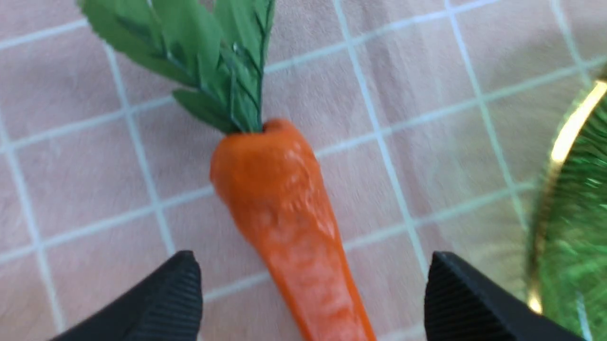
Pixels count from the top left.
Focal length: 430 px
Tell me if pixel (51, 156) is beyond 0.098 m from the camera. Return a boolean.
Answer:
True
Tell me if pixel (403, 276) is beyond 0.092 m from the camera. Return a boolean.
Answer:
True
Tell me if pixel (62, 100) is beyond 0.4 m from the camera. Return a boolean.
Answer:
False
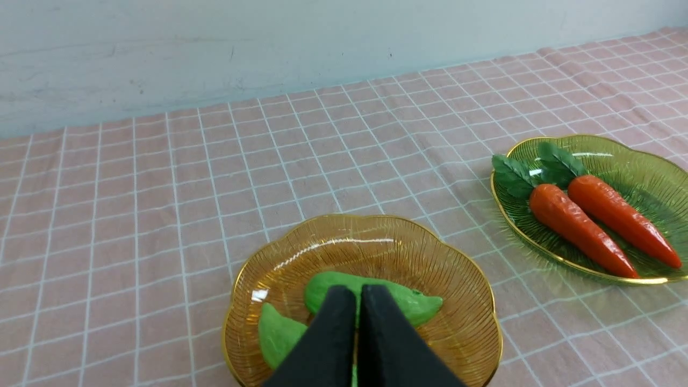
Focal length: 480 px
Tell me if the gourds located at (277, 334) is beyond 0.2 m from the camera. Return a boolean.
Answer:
True
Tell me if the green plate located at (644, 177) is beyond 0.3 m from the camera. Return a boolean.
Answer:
True
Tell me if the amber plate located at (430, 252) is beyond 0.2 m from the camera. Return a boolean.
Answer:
True
